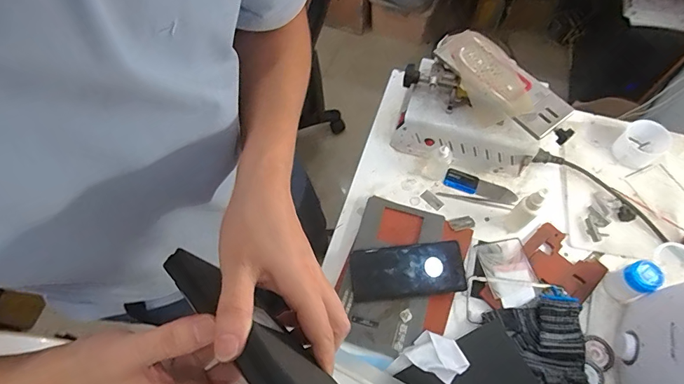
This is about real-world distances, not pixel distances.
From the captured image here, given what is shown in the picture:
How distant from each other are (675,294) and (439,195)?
322mm

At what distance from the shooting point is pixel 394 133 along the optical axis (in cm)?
70.8

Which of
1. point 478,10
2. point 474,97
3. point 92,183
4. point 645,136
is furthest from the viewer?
point 478,10

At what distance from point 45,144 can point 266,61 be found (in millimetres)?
180

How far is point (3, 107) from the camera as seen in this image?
0.665ft

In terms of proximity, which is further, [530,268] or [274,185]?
[530,268]

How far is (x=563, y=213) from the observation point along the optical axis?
2.081 feet

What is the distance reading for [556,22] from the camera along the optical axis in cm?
159.8

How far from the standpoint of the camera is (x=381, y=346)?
556mm

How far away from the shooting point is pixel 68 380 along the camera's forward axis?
264 mm

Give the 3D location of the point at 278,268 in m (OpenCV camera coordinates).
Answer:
(-0.043, 0.052, 0.269)

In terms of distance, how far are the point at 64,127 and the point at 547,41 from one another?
1875mm

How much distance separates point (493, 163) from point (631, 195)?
0.721 ft

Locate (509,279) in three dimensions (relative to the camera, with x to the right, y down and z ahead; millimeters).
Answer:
(244, 128, 576)

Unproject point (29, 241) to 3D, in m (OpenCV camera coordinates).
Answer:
(-0.210, 0.033, 0.266)

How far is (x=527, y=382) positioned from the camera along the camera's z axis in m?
0.508

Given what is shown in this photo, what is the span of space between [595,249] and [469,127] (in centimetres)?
26.5

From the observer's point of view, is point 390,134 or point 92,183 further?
point 390,134

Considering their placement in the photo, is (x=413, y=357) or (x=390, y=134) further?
(x=390, y=134)

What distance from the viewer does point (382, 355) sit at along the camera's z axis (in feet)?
1.801

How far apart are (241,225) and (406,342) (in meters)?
0.378

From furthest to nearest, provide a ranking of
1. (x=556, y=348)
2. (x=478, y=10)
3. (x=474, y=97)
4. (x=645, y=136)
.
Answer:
(x=478, y=10), (x=645, y=136), (x=474, y=97), (x=556, y=348)

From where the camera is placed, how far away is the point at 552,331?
52.9 cm
